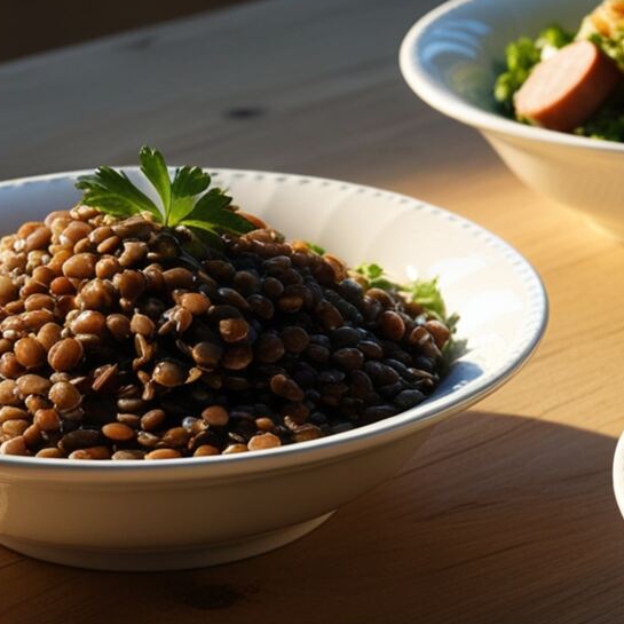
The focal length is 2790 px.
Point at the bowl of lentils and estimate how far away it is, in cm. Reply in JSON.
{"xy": [147, 352], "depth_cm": 74.2}
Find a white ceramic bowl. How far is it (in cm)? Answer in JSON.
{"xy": [144, 488], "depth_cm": 71.1}
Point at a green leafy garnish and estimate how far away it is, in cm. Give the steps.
Pixel: (168, 199)
Opposite edges: (79, 179), (255, 226)
Span in pixels = sqrt((255 - 79)^2 + (226 - 179)^2) = 182 px
Actual span: about 5.1 cm
Distance from the camera = focal length * actual span / span in pixels = 2790 * 5.1 / 182 = 78.2 cm
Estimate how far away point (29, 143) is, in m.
1.096
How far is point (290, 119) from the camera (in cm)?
112.0
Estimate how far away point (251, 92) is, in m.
1.158
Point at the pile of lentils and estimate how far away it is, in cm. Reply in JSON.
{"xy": [143, 348], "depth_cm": 74.2}
